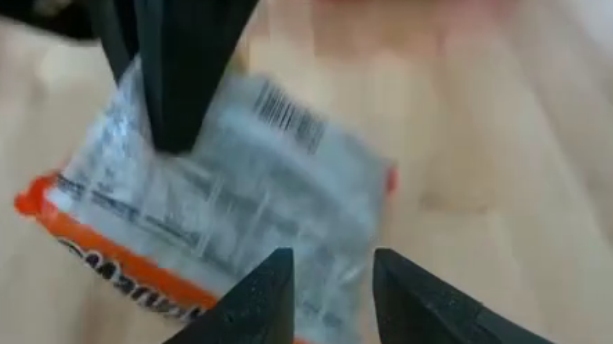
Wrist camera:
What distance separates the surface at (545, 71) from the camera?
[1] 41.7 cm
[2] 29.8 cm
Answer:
2
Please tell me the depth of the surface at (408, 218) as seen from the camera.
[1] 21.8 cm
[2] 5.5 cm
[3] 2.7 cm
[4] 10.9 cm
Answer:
1
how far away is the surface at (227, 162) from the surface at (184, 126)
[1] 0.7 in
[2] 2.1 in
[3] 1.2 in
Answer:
1
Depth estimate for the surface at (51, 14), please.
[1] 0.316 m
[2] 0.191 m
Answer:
2
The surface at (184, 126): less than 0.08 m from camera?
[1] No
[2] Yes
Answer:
1
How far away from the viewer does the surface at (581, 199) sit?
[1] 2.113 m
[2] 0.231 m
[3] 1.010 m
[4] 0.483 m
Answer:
2
